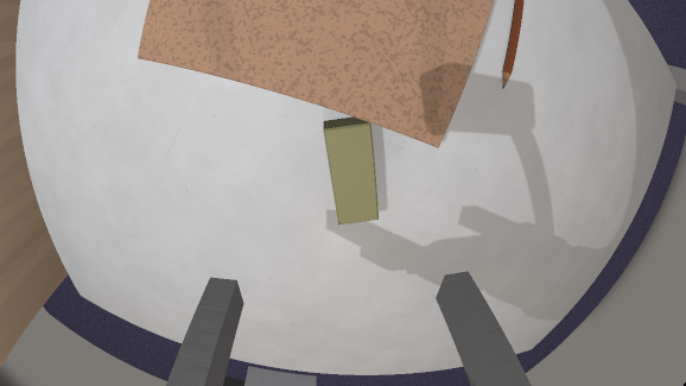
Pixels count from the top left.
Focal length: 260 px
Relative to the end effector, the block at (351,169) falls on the right.
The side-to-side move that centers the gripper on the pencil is 15 centimeters right.
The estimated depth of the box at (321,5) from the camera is 13 centimeters.
